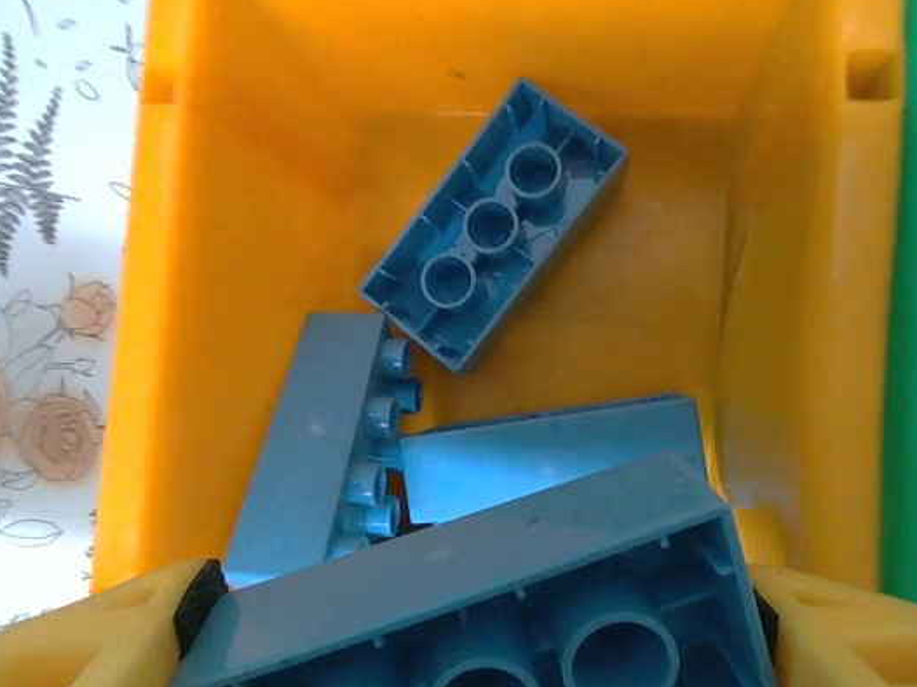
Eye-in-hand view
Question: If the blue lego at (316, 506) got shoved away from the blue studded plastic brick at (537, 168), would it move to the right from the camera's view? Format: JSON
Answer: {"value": "no"}

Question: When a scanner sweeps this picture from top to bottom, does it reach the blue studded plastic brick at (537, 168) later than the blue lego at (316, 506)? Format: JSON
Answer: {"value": "no"}

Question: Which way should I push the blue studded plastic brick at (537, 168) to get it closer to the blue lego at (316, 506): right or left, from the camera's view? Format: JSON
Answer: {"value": "left"}

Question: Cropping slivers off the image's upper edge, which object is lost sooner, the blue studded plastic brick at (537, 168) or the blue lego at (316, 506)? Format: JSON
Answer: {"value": "the blue studded plastic brick"}

